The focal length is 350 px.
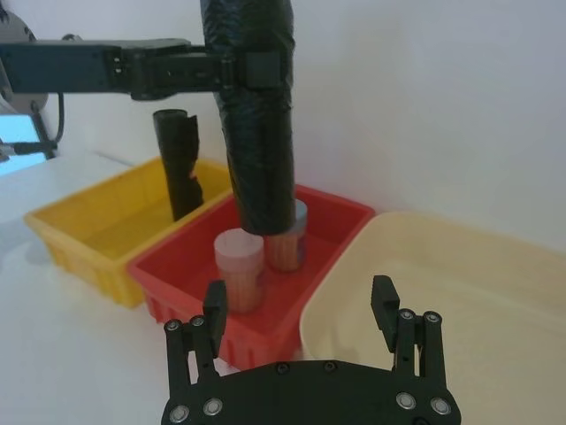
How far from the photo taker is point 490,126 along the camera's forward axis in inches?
13.88

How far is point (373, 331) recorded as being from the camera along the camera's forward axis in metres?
0.37

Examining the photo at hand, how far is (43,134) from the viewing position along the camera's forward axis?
0.86m

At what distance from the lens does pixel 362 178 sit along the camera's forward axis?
0.45 meters

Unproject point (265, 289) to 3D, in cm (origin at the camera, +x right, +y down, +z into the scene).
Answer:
(-2.0, 8.8, 39.4)

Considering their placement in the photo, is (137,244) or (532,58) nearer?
(532,58)

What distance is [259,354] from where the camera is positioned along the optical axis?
11.08 inches

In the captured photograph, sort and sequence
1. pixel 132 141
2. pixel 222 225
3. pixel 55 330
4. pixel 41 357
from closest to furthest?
pixel 41 357
pixel 55 330
pixel 222 225
pixel 132 141

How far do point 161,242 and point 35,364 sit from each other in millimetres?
163

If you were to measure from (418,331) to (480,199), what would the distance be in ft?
0.99

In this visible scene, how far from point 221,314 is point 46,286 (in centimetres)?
37.5

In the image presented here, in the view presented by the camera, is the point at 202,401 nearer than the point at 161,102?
Yes

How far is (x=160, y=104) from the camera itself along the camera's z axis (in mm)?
591

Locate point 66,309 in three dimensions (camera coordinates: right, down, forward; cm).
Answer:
(-24.5, 11.0, 39.1)

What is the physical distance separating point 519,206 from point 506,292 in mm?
103

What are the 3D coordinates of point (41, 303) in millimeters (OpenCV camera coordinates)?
(-279, 105, 398)

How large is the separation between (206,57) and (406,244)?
0.34 m

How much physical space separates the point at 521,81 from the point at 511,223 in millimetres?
149

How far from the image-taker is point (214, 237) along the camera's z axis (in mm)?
447

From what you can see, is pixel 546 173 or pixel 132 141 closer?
pixel 546 173

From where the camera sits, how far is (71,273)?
1.441 ft

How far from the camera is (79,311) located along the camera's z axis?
1.276ft

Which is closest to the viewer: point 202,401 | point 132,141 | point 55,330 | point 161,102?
point 202,401
